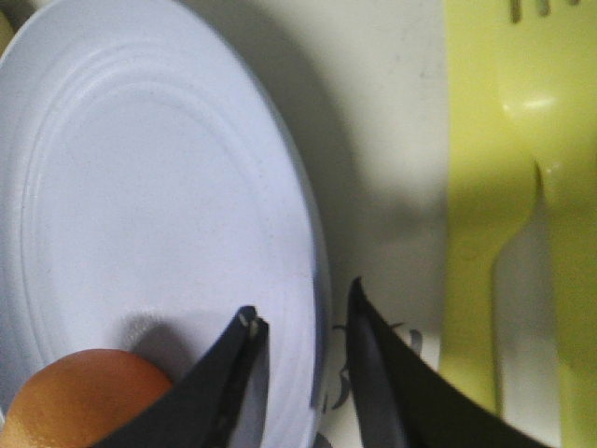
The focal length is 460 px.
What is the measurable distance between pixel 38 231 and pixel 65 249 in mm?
25

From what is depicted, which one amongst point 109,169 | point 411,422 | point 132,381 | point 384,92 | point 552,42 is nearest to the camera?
point 411,422

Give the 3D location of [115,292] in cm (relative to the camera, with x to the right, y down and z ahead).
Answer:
(-8.3, 3.7, 21.3)

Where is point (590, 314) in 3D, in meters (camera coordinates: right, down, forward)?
(0.067, 0.023, 0.106)

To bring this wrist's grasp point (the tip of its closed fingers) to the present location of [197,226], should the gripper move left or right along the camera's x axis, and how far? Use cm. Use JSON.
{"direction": "left", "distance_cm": 4.2}

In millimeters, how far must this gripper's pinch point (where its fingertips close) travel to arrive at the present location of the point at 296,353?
30

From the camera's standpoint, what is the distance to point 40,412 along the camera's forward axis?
15.1cm

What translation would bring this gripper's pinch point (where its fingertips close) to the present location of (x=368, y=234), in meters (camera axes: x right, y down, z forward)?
(0.020, -0.025, 0.025)

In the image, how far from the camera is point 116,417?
0.155m

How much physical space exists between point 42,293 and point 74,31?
0.137 m

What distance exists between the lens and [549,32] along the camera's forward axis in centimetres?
10.4

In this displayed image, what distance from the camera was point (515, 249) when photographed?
0.116 meters

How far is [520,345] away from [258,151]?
96mm

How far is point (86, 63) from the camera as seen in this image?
19.3 cm

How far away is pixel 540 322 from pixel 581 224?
0.087 ft

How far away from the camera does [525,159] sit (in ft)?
0.366

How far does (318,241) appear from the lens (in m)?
0.128

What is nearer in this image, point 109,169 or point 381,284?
point 381,284

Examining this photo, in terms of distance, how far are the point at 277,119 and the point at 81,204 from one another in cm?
12.4

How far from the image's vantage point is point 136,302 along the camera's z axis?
0.674 feet

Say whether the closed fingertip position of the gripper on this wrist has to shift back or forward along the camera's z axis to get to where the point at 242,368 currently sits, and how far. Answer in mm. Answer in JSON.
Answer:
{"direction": "back", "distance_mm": 31}

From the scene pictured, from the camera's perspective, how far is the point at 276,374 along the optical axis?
0.497ft

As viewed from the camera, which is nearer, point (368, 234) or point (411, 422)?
point (411, 422)

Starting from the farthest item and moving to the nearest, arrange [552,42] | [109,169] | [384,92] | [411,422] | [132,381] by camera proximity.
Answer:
[109,169] → [132,381] → [384,92] → [552,42] → [411,422]

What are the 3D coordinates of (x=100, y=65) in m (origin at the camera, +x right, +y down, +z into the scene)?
(-0.081, -0.061, 0.192)

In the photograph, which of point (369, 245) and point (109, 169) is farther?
point (109, 169)

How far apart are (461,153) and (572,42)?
0.112 ft
